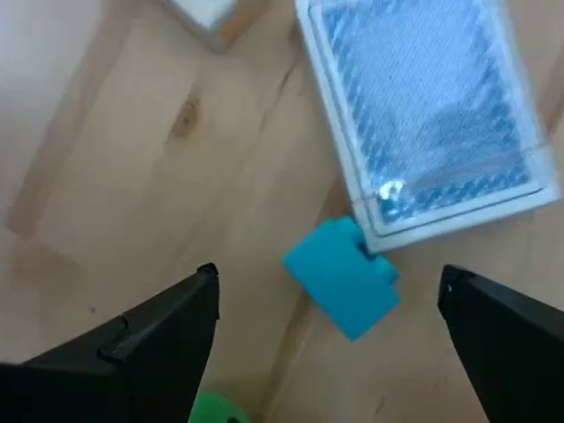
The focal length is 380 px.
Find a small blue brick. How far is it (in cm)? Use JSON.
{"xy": [347, 277], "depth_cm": 10.9}
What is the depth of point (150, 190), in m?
0.14
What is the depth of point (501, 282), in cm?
13.9
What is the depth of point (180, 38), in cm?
14.3
